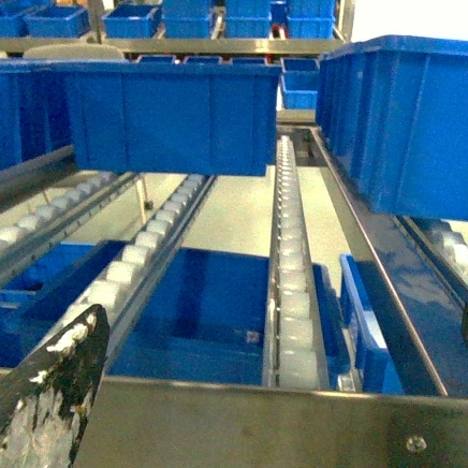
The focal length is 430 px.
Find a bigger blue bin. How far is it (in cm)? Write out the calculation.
Pixel: (447, 126)
Edges: (442, 218), (455, 39)
Size in the image = √((455 − 442)² + (218 − 39)²) = 179 px
True size ≈ 17.0 cm
Distance from the camera = focal length × true size ÷ size in the image = 430 × 17.0 ÷ 179 = 40.8 cm
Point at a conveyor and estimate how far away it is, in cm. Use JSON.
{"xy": [288, 265], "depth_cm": 42.4}
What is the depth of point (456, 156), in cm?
41.7
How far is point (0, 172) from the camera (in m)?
0.584
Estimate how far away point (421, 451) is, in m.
0.194
